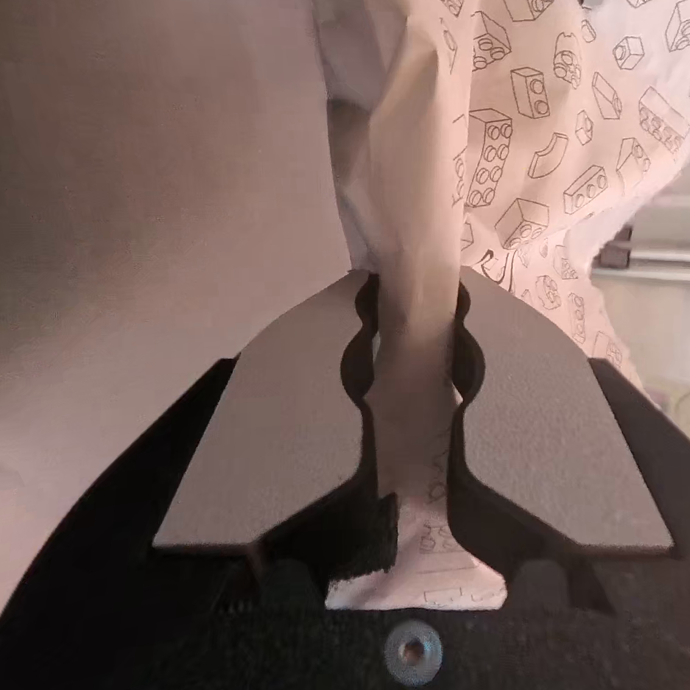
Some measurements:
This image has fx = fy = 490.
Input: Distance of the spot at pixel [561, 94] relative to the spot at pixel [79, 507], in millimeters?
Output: 152mm.
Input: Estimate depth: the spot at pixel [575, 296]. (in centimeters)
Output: 16.1cm.
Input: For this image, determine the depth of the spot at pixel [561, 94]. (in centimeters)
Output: 13.3cm.
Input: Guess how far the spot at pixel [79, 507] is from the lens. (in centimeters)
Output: 7.6cm.
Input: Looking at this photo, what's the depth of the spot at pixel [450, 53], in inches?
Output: 3.9in.
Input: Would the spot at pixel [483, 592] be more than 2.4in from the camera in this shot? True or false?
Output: True.
